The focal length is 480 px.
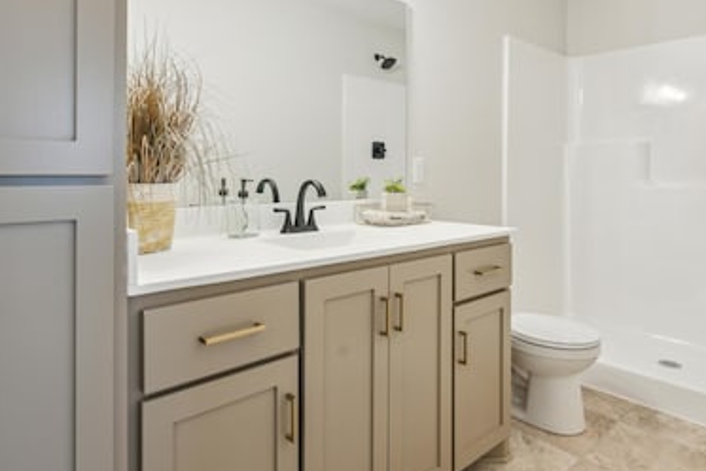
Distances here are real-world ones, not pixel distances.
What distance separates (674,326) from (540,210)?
949mm

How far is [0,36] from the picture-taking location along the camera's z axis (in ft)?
2.49

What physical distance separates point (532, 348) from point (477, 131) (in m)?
1.07

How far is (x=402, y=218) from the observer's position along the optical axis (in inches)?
77.1

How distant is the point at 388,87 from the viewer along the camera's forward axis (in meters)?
2.02

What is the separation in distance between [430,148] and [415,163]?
5.5 inches

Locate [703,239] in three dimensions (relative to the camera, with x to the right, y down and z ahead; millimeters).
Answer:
(1916, 2, 2621)

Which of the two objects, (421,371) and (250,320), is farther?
(421,371)

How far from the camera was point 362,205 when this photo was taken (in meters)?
2.03

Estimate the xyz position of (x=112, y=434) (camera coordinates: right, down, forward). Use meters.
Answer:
(-0.45, 0.36, 0.96)

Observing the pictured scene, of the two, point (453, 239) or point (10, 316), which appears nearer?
point (10, 316)

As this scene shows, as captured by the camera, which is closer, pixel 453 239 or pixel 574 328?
pixel 453 239

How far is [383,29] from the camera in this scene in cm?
196

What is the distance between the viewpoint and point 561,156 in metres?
3.05

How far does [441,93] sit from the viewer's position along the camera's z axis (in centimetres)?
222

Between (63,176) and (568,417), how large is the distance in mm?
2202

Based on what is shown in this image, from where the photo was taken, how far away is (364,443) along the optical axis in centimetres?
142

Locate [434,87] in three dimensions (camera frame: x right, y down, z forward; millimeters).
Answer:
(387, -708, 2182)

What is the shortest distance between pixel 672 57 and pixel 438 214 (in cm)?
171

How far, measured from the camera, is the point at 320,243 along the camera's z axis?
173cm

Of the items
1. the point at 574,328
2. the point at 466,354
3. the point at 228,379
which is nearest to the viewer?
the point at 228,379

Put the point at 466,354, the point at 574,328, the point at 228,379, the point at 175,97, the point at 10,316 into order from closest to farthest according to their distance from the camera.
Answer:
1. the point at 10,316
2. the point at 228,379
3. the point at 175,97
4. the point at 466,354
5. the point at 574,328

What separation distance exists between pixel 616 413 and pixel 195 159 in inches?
89.6
